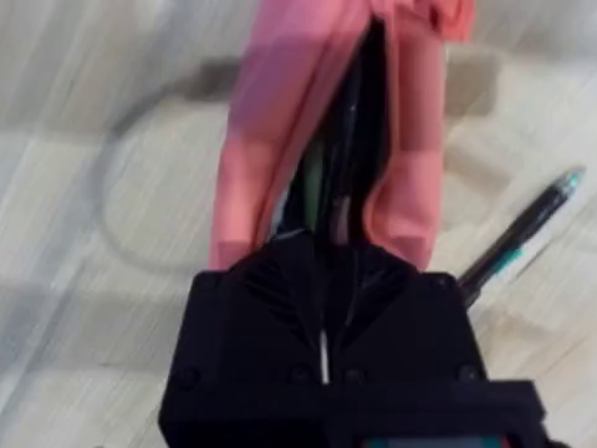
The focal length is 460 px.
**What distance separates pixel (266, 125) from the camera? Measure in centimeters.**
16.9 cm.

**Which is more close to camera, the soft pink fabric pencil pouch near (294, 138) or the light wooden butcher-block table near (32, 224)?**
The soft pink fabric pencil pouch.

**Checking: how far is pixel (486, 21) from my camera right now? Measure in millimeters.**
224 mm.

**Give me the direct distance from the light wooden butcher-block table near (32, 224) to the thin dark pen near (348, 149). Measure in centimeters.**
20.9 cm.

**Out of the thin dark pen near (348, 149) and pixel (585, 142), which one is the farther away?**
Pixel (585, 142).

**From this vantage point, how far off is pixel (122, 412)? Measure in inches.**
13.1 in.

